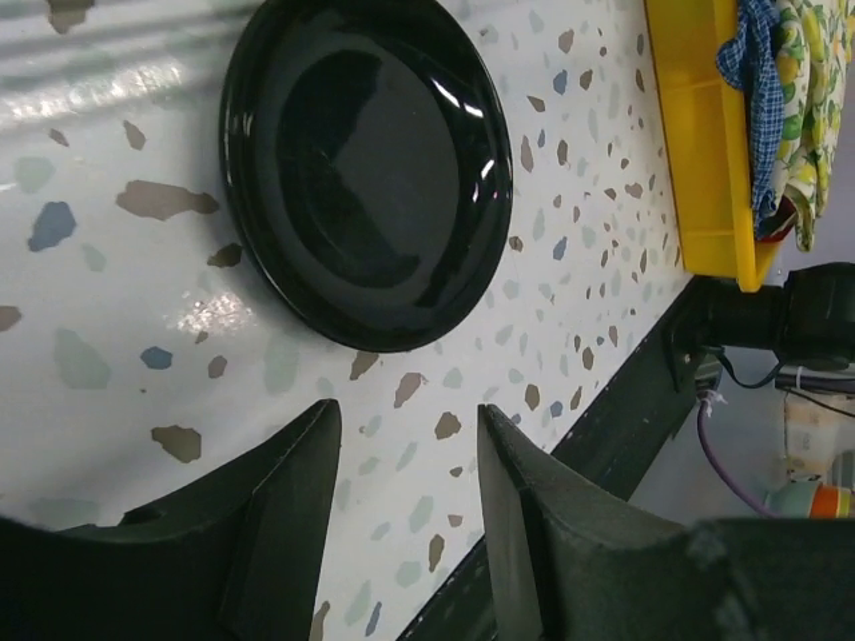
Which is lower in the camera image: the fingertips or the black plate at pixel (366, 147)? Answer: the fingertips
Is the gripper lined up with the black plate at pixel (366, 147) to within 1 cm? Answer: no
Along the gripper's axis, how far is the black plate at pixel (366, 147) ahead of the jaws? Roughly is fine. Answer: 12 cm
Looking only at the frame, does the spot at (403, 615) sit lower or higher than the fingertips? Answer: lower
